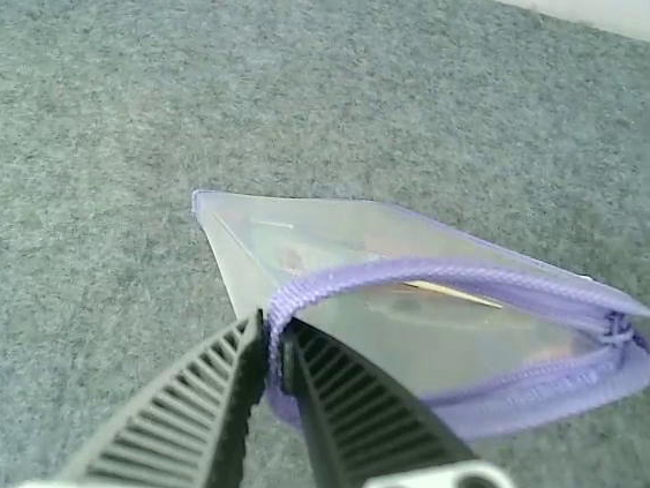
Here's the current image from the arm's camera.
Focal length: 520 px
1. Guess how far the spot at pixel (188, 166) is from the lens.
~324 millimetres
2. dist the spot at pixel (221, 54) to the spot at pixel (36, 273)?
~189 millimetres
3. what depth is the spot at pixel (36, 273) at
~281 millimetres
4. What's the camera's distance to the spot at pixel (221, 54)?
~361 millimetres
